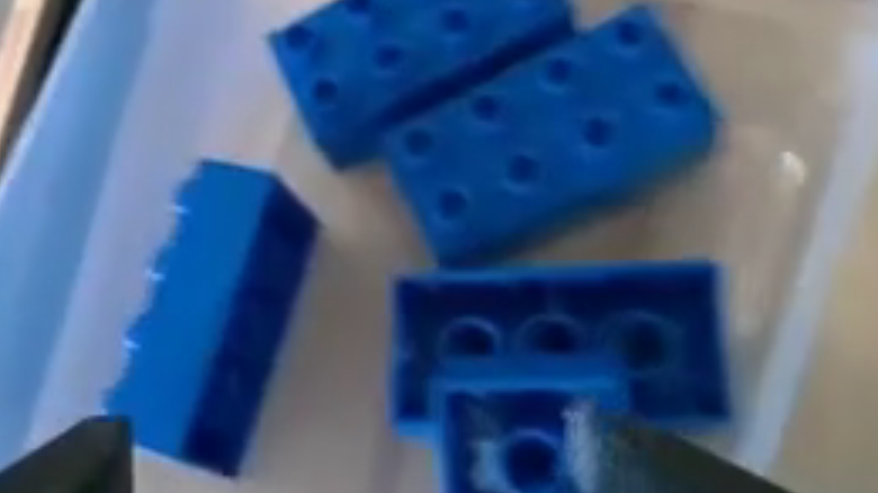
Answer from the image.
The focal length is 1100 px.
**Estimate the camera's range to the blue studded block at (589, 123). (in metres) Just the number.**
0.22

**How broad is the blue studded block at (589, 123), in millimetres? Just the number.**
34

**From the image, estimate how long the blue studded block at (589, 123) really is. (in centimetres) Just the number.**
6

